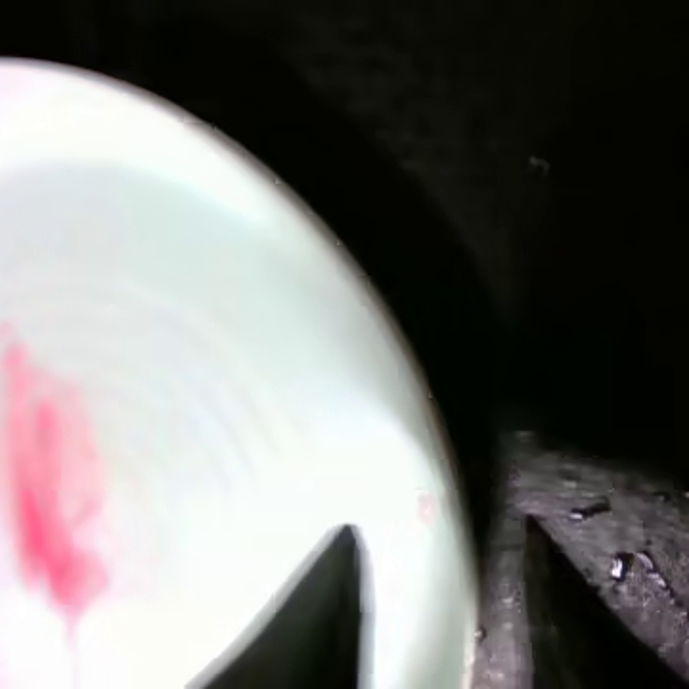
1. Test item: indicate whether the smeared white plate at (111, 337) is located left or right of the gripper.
Left!
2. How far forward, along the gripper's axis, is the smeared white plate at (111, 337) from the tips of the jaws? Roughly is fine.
Roughly 5 cm.
